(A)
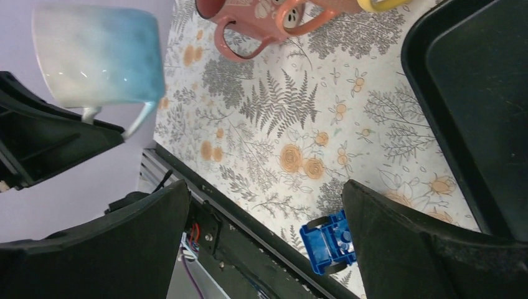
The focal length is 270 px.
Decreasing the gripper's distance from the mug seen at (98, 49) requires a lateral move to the left.
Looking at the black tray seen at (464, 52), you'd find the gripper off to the left in this shot.
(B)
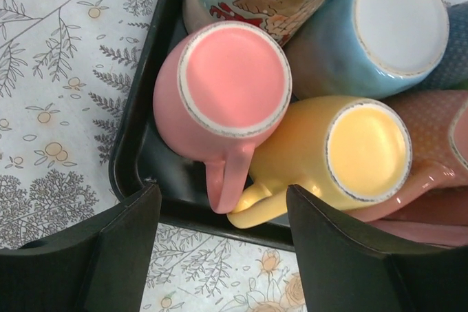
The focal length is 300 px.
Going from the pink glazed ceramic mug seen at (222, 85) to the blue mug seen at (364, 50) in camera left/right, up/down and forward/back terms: 3.3 inches to the right, 1.1 inches up and 1.4 inches forward.
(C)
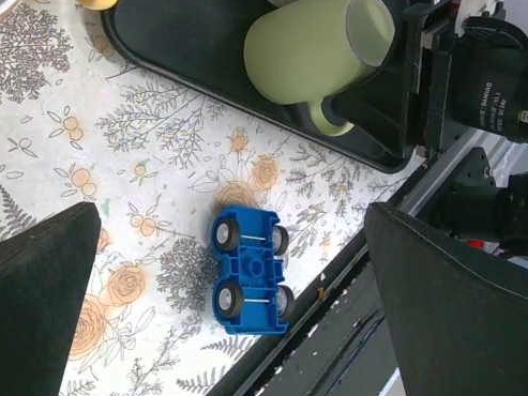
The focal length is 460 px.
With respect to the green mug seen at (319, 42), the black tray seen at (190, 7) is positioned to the left in the frame.
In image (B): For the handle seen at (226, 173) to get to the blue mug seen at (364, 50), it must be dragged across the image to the right.
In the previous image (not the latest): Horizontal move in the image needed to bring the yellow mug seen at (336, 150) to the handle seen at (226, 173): left.
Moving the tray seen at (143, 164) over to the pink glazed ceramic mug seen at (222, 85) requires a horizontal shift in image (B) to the right.
